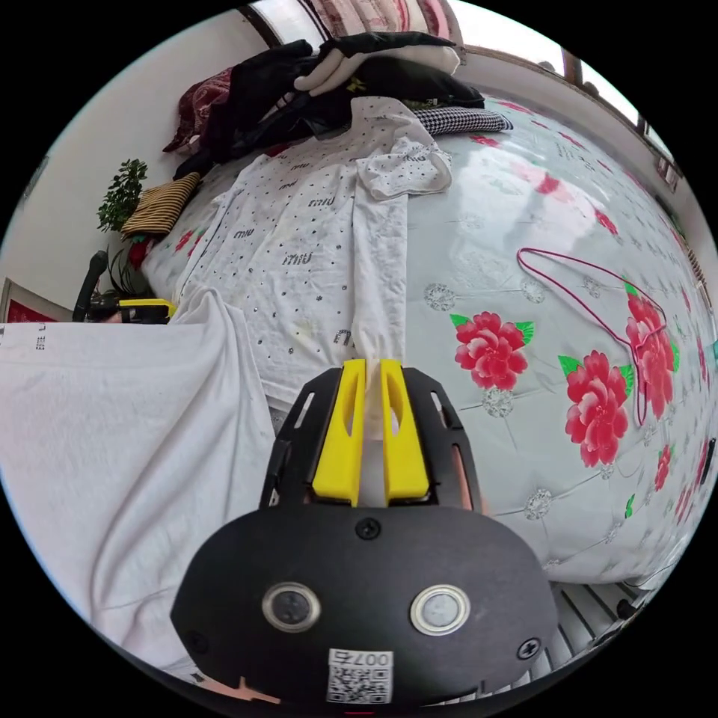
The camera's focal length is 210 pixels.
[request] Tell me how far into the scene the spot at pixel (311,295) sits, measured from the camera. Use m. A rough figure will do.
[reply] Around 0.21 metres
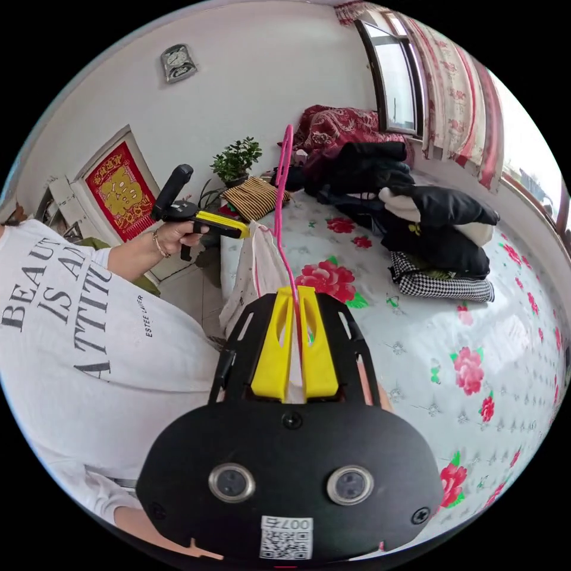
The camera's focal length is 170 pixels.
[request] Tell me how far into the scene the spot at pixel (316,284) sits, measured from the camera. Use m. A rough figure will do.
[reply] Around 0.47 metres
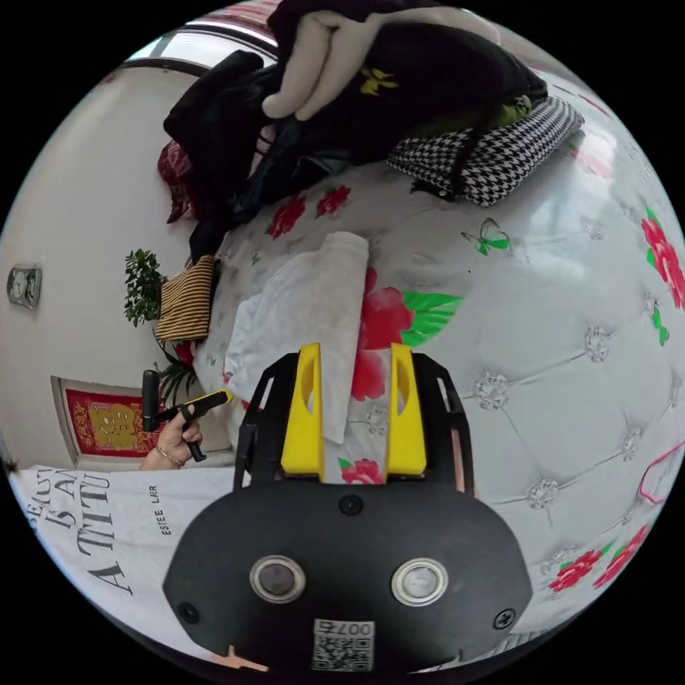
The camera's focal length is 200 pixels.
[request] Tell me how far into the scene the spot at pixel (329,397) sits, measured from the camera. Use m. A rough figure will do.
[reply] Around 0.21 metres
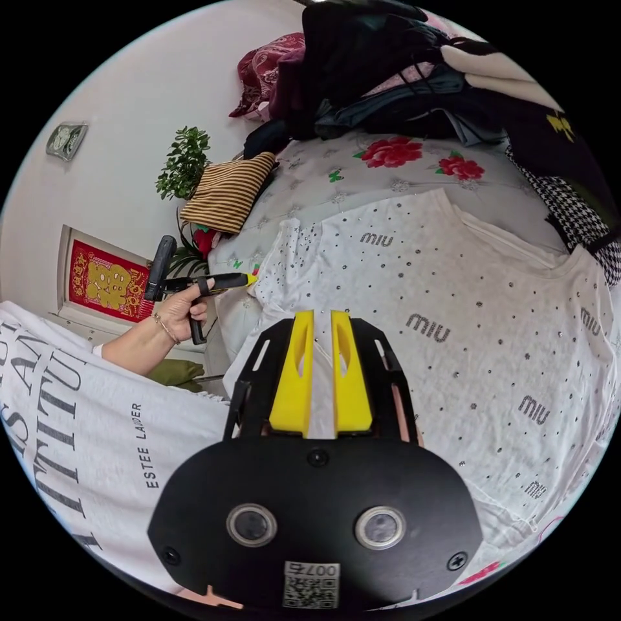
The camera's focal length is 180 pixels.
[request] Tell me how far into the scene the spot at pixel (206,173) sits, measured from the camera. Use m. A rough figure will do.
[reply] Around 0.41 metres
